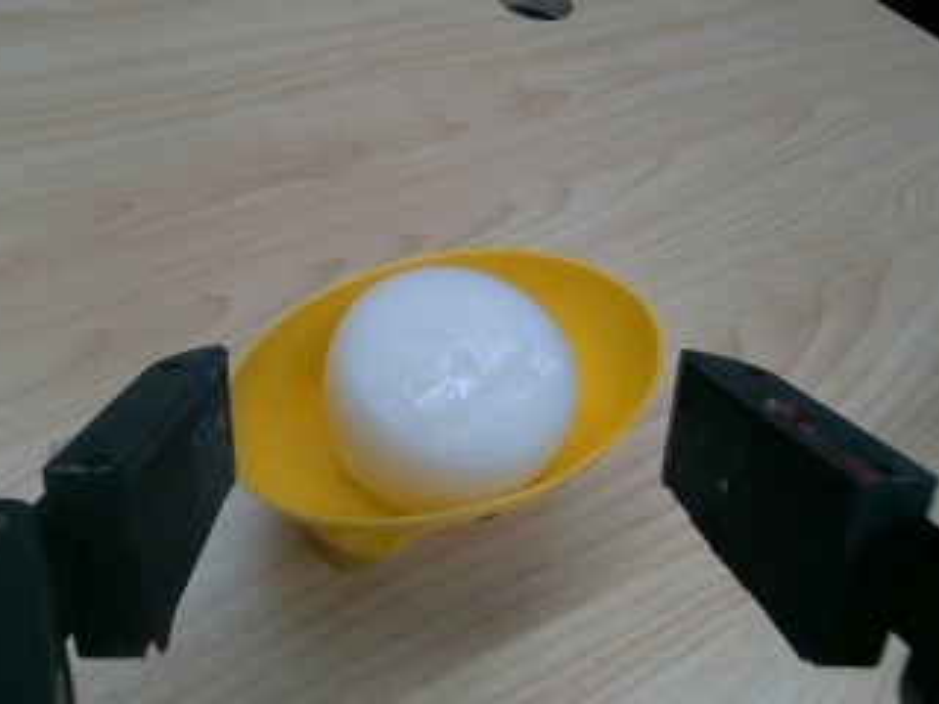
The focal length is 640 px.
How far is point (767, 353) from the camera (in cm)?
25.5
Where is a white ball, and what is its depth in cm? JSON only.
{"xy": [450, 376], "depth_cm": 15.5}
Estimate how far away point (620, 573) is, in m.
0.199
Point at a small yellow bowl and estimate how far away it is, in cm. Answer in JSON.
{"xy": [289, 470], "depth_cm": 16.7}
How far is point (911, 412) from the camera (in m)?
0.246
